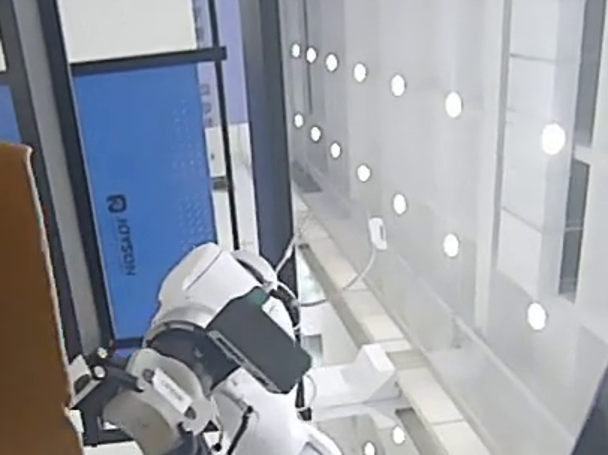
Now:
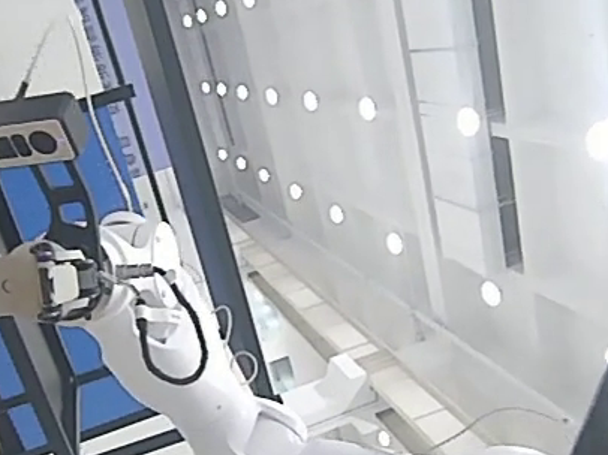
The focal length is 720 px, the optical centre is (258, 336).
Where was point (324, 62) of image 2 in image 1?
[420, 48]
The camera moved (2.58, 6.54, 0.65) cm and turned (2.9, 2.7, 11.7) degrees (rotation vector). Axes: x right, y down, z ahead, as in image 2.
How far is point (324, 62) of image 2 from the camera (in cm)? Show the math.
Match in image 1: (420, 48)
Lens distortion: small
With the camera's turn undone = (420, 48) rotated by (-2.9, -2.7, -11.7) degrees = (326, 69)
Disparity in y = 69 - 62 = 7 px, too small to triangulate
Estimated depth ≈ 653.7 cm
